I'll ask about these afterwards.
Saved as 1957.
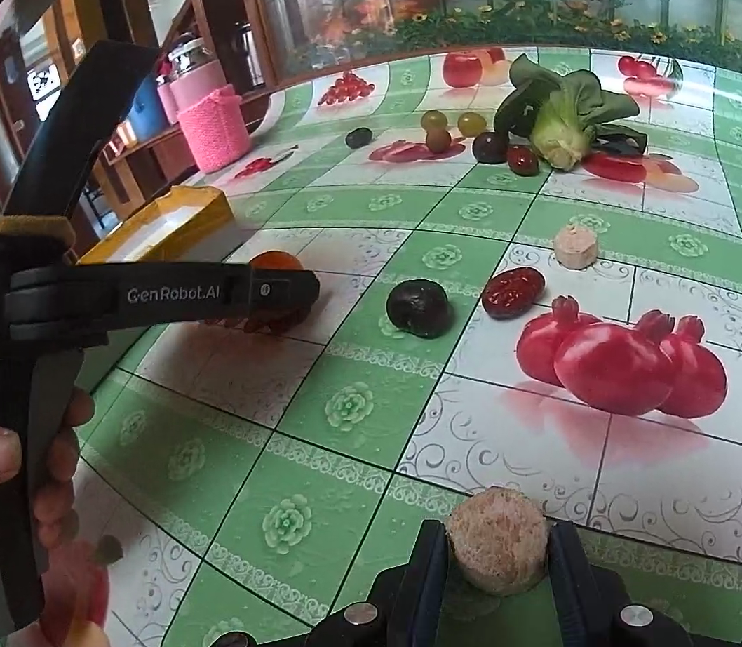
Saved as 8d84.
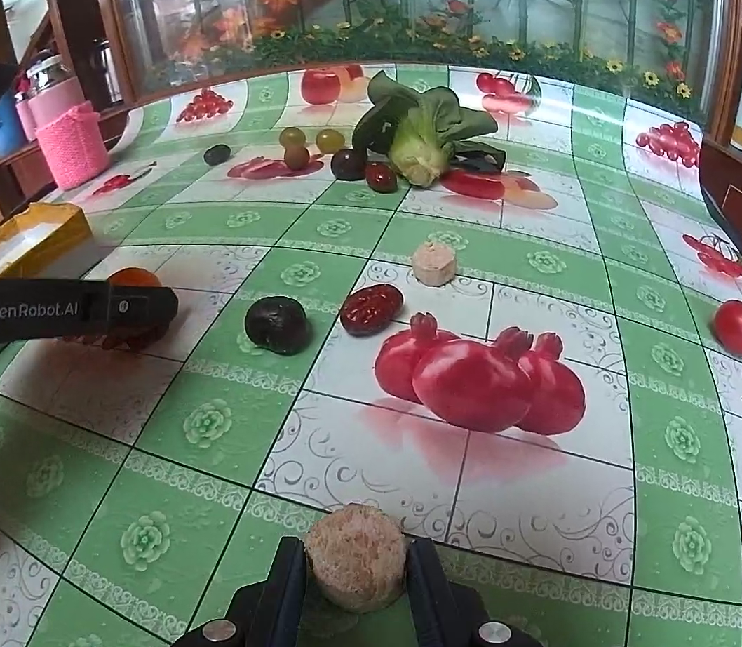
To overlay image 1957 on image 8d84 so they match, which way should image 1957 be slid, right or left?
Left
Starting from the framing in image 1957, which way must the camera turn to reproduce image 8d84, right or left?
Right
